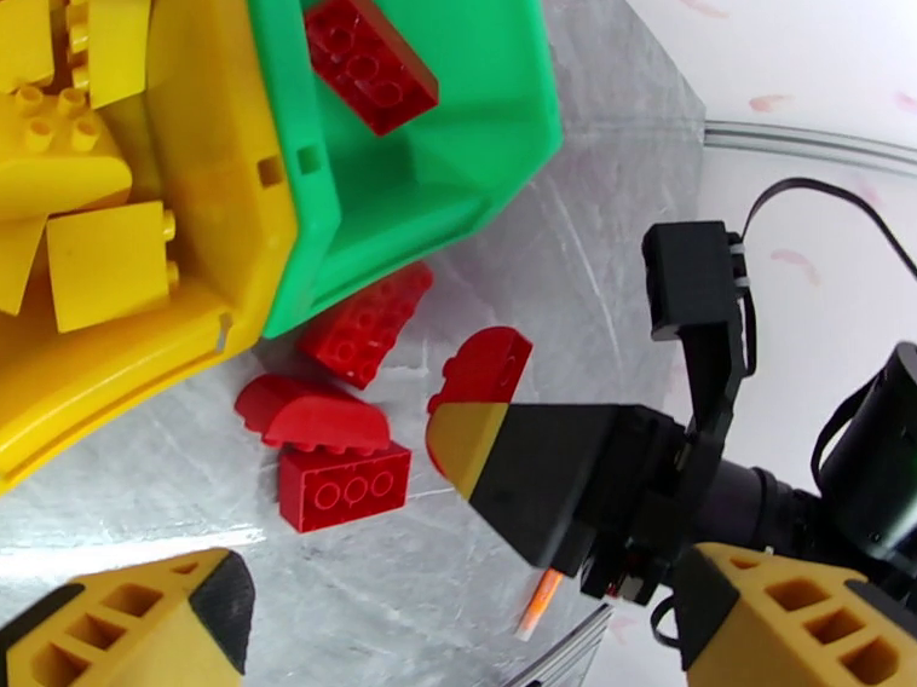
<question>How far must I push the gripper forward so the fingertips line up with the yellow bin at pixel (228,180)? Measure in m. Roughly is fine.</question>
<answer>0.06</answer>
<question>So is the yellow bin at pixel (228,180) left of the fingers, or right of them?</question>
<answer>left</answer>
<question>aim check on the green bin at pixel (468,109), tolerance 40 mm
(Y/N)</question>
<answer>N</answer>
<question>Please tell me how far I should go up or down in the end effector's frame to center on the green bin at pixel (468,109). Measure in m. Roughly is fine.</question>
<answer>up 0.07</answer>
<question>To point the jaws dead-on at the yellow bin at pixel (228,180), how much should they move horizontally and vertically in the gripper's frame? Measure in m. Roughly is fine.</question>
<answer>left 0.06, up 0.07</answer>
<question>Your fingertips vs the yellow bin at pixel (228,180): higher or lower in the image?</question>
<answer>lower</answer>
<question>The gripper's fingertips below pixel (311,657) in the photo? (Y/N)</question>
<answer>N</answer>
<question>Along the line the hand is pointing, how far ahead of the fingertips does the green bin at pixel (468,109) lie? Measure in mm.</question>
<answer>165</answer>
